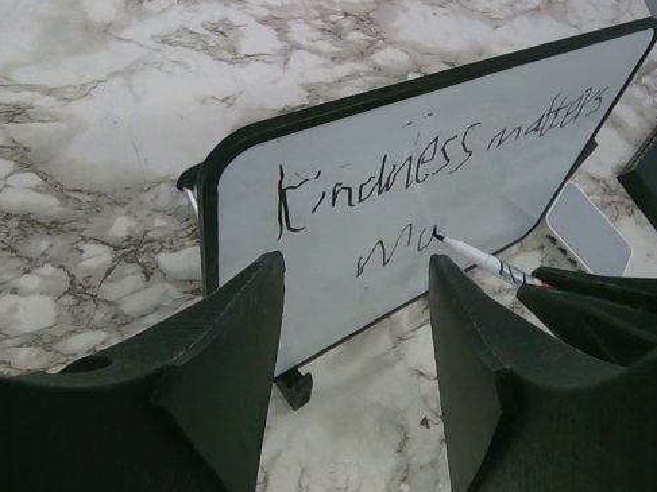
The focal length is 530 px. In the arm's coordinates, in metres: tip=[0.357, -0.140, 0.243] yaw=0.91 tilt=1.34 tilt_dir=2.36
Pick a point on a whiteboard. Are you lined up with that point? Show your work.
Whiteboard: pixel (343, 185)
Spot straight below the gripper: (204, 366)
Offset right in the image ~ 0.017 m
Offset up in the image ~ 0.053 m
Image right, in the arm's axes = (cos(yaw), sin(yaw)) = (cos(0.91), sin(0.91)) = (0.614, 0.790)
Image up, in the arm's axes = (-sin(yaw), cos(yaw)) = (-0.790, 0.614)
Move = offset right * image right + offset up * image up = 0.017 * (0.614, 0.790) + 0.053 * (-0.790, 0.614) = (-0.031, 0.046) m
New position = tip + move = (0.357, -0.140) + (-0.031, 0.046) = (0.326, -0.094) m
Distance to move = sqrt((-0.031)**2 + 0.046**2) = 0.055 m
Lined up (within 0.02 m)? 0.055 >= 0.02, so no
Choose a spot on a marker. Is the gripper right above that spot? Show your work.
Marker: pixel (480, 259)
Spot straight below the gripper: (204, 366)
Offset right in the image ~ 0.132 m
Offset up in the image ~ 0.055 m
Image right, in the arm's axes = (cos(yaw), sin(yaw)) = (cos(0.91), sin(0.91)) = (0.614, 0.790)
Image up, in the arm's axes = (-sin(yaw), cos(yaw)) = (-0.790, 0.614)
Move = offset right * image right + offset up * image up = 0.132 * (0.614, 0.790) + 0.055 * (-0.790, 0.614) = (0.038, 0.138) m
New position = tip + move = (0.357, -0.140) + (0.038, 0.138) = (0.395, -0.002) m
Distance to move = sqrt(0.038**2 + 0.138**2) = 0.143 m
Lined up (within 0.02 m)? 0.143 >= 0.02, so no
